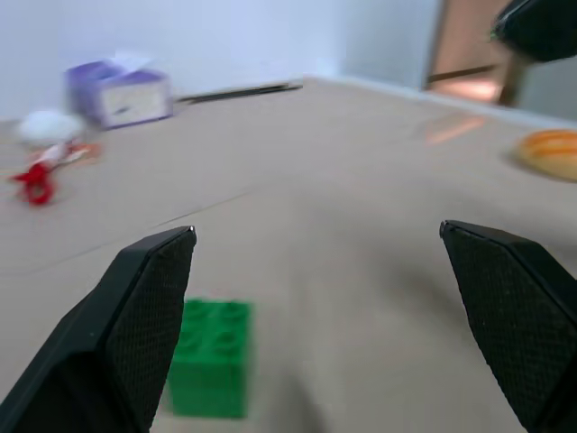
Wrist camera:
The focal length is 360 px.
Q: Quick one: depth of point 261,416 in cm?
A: 15
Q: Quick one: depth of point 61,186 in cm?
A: 35
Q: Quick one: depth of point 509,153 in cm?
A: 44
